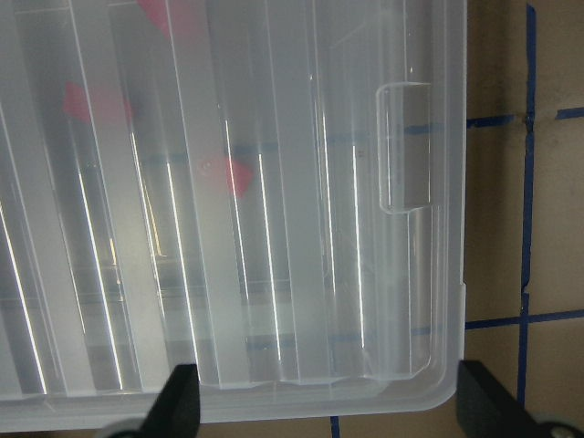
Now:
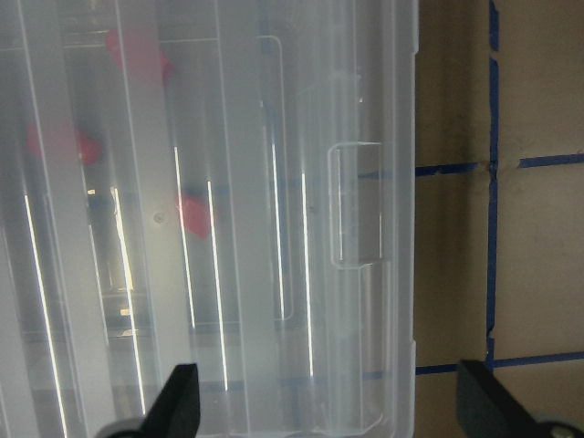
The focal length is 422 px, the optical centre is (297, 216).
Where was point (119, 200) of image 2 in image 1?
[168, 160]
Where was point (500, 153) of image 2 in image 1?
[537, 105]
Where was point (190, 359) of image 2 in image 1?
[241, 316]
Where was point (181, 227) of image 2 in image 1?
[229, 184]
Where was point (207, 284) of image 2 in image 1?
[256, 239]
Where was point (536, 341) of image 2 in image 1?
[570, 294]
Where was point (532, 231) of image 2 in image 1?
[568, 183]
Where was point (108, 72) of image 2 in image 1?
[152, 26]
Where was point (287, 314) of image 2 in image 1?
[334, 270]
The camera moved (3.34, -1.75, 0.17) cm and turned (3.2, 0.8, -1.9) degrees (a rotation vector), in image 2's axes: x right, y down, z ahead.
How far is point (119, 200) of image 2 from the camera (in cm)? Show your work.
Match in image 1: (168, 160)
Lens distortion: small
Corrected for the turn = (168, 160) rotated by (-3.2, -0.8, 1.9) degrees = (164, 179)
Disparity in x = 164 − 119 = 45 px
Pixels from centre = 164 − 297 = -133 px
Depth = (focal length × move right − pixels from centre × move ahead) ÷ disparity = (422 × 3.34 − (-133) × 0.17) ÷ 45 = (1409.48 − (-22.61)) ÷ 45 = 1432.09 ÷ 45 = 31.8 cm
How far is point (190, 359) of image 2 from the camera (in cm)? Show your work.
Match in image 1: (241, 316)
Lens distortion: small
Corrected for the turn = (241, 316) rotated by (-3.2, -0.8, 1.9) degrees = (230, 339)
Disparity in x = 230 − 190 = 40 px
Pixels from centre = 230 − 297 = -67 px
Depth = (focal length × move right − pixels from centre × move ahead) ÷ disparity = (422 × 3.34 − (-67) × 0.17) ÷ 40 = (1409.48 − (-11.39)) ÷ 40 = 1420.87 ÷ 40 = 35.5 cm
